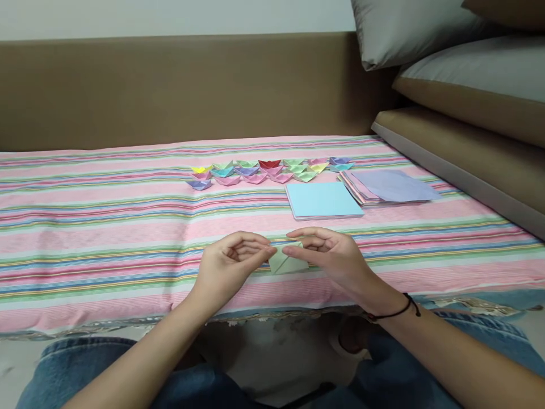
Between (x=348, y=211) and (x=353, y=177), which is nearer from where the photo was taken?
(x=353, y=177)

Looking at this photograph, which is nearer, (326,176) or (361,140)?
(326,176)

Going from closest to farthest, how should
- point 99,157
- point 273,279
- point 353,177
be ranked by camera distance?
point 273,279 < point 353,177 < point 99,157

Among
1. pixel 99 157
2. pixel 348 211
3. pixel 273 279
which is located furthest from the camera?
pixel 99 157

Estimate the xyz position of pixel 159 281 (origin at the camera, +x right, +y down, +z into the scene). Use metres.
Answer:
(-0.190, 0.171, 0.286)

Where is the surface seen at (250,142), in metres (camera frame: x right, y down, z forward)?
(-0.084, -0.302, 0.664)

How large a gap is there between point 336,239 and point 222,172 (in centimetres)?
38.7

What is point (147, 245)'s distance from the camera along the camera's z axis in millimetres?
322

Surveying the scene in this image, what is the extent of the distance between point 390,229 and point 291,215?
0.619 feet

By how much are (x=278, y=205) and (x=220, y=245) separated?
0.809ft

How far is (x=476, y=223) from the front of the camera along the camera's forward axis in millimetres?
400

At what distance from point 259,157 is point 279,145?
12.4 cm

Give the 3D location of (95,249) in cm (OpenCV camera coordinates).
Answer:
(-32.7, 11.0, 30.4)

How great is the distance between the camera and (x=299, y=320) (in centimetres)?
60.1

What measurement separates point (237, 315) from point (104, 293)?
308 millimetres

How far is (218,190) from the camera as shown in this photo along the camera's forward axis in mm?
453

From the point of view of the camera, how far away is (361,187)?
1.415 feet

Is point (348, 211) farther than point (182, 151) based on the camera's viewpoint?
No

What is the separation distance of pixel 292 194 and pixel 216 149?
0.356m

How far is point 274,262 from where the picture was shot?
0.234m

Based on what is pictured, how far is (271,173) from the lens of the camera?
1.645 feet

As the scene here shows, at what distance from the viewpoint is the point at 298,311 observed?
44.9cm

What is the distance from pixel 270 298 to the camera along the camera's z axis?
0.285m
